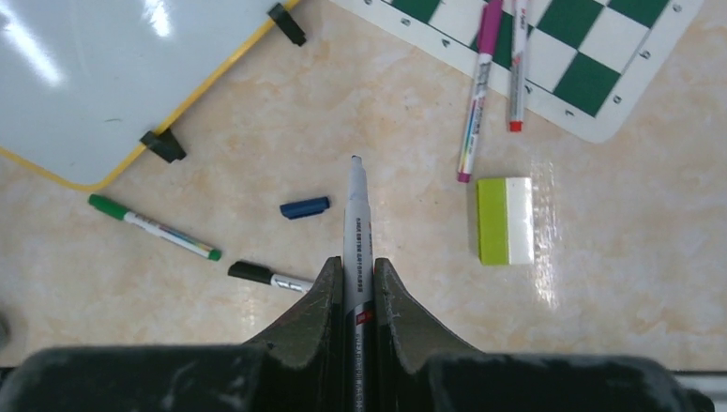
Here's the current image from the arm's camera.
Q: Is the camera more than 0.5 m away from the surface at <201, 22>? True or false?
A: false
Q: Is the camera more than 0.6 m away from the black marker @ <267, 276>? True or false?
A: false
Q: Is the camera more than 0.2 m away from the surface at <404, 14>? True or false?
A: true
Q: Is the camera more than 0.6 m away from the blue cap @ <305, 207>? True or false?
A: false
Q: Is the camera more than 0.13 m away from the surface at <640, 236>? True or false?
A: true
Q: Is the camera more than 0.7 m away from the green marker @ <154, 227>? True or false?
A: false
